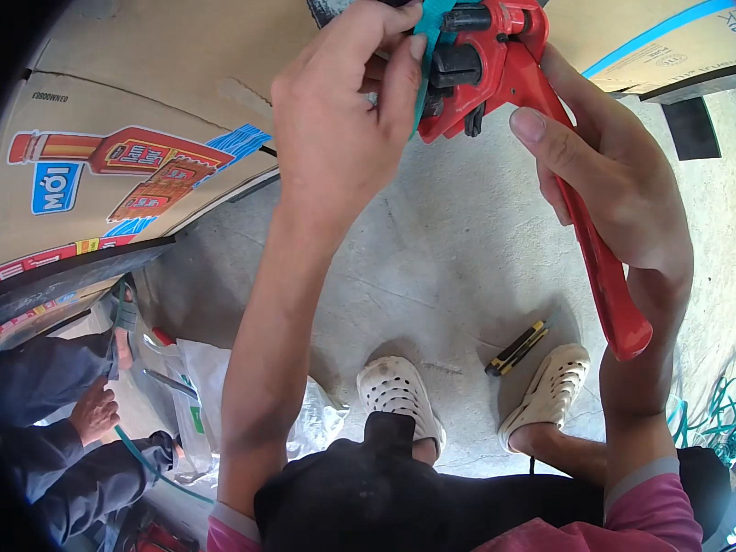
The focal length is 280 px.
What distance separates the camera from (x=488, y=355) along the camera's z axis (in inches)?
18.81

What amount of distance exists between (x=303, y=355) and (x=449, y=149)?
0.386m

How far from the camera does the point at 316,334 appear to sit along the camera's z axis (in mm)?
505

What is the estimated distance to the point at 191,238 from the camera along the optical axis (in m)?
0.504

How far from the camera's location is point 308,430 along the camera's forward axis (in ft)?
1.597

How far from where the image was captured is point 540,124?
10.2 centimetres

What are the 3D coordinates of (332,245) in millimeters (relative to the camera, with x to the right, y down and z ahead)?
(-21, -18, 167)

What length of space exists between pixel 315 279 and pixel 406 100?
0.391 ft

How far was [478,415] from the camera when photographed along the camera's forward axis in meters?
0.509

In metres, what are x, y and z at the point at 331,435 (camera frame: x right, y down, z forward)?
(-0.080, 0.315, 0.497)

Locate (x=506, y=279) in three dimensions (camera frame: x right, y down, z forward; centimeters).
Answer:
(24.0, 0.5, 44.9)

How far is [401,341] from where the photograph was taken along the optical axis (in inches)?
19.42

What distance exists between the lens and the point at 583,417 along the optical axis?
1.608ft

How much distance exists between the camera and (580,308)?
442 mm

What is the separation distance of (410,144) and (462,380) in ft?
1.443
